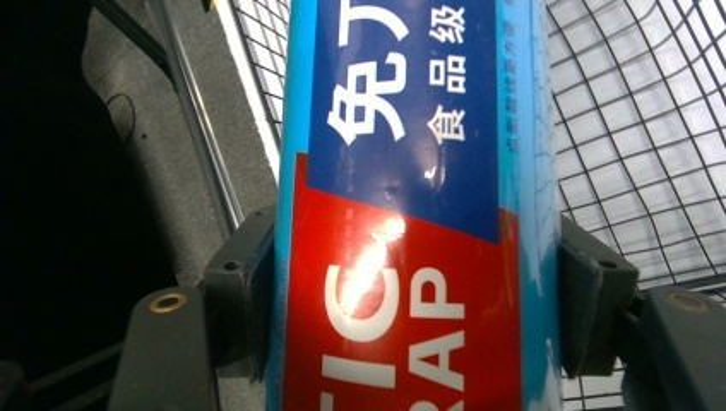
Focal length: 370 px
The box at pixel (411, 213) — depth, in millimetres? 63
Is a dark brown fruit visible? No.
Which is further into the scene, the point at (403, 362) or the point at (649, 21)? point at (649, 21)
